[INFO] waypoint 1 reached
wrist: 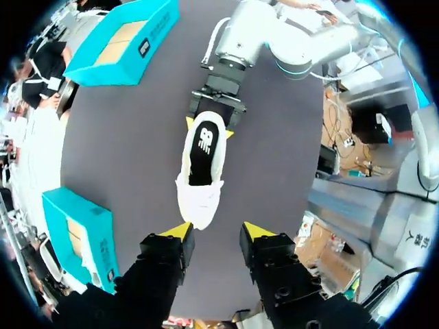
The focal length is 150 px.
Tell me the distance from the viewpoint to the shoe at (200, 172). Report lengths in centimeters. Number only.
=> 35.2
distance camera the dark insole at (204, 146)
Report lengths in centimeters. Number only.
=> 34.8
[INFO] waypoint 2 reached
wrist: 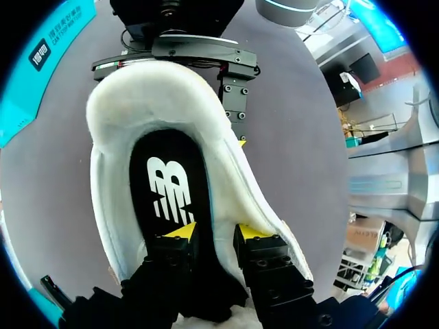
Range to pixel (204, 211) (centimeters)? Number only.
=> 11.0
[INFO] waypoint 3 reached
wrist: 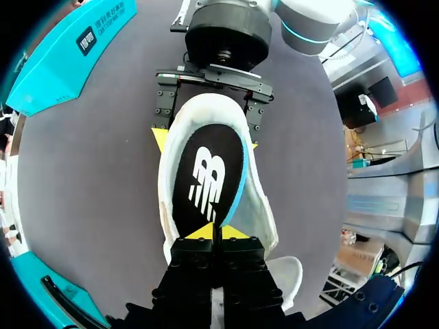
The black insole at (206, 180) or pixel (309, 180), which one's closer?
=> black insole at (206, 180)
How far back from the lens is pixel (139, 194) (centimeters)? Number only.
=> 17.7
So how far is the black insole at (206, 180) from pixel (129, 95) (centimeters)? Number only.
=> 19.9
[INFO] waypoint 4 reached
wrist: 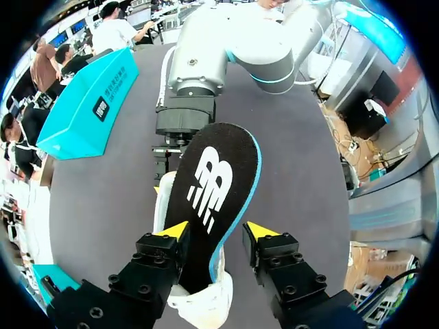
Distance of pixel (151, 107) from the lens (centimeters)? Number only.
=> 34.8
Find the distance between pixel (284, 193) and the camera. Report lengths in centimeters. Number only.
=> 27.1
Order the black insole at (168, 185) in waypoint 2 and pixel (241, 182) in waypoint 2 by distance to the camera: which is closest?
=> pixel (241, 182) in waypoint 2
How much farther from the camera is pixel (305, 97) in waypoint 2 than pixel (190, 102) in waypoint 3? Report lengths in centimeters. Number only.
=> 11.7
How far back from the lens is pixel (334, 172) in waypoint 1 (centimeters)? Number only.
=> 88.6
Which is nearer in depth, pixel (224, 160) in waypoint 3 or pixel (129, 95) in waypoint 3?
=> pixel (224, 160) in waypoint 3
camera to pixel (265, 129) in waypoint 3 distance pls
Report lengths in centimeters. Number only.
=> 22.6
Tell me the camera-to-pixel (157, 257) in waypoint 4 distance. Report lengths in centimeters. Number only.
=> 6.6
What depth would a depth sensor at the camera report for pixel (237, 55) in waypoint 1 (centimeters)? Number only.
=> 22.7
